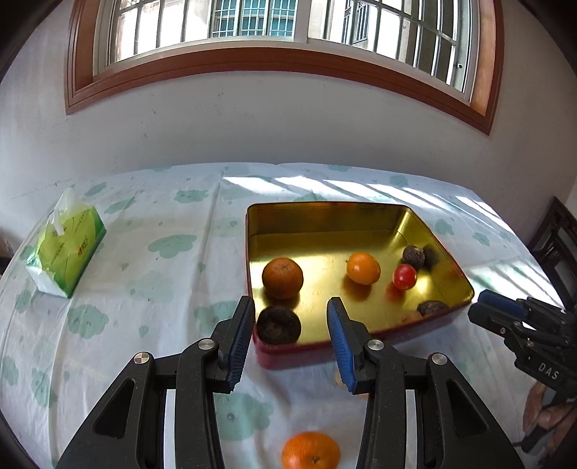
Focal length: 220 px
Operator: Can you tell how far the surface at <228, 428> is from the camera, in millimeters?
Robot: 121
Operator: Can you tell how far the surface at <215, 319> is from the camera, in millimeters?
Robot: 195
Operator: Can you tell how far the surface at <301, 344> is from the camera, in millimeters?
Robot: 137
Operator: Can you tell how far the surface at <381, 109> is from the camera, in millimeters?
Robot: 511
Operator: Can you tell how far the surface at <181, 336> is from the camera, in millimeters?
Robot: 175
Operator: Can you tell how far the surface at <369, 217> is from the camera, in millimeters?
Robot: 300
